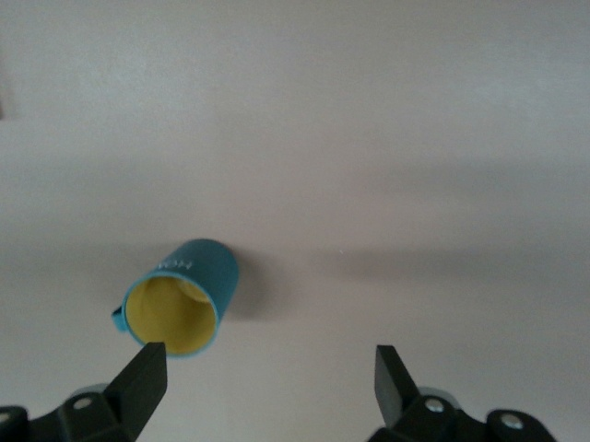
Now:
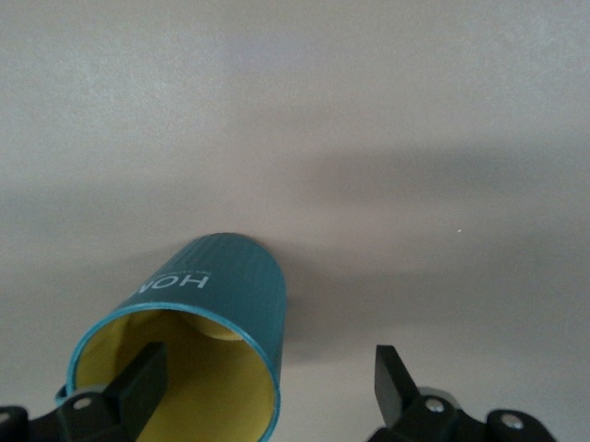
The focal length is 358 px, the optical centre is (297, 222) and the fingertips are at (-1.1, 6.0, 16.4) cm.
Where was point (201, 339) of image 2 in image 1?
[187, 301]
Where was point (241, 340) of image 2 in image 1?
[208, 302]
